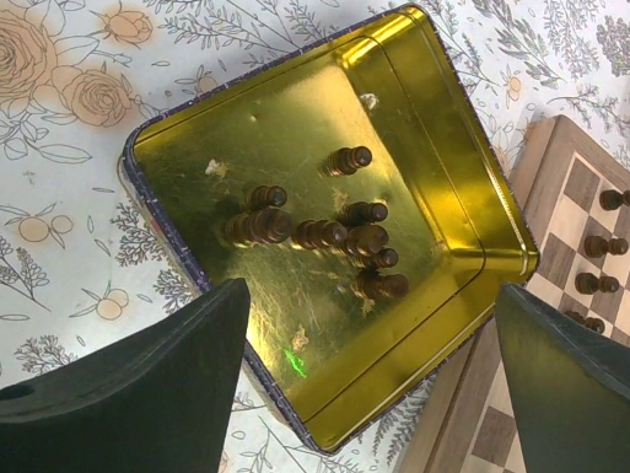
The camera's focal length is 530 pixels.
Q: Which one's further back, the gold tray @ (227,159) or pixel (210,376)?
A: the gold tray @ (227,159)
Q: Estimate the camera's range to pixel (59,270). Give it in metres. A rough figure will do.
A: 0.25 metres
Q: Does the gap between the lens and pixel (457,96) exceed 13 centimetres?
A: yes
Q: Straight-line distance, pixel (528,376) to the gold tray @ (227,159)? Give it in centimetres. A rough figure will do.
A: 20 centimetres
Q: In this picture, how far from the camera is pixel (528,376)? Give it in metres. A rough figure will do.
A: 0.11 metres
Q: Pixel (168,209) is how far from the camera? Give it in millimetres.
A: 266 millimetres
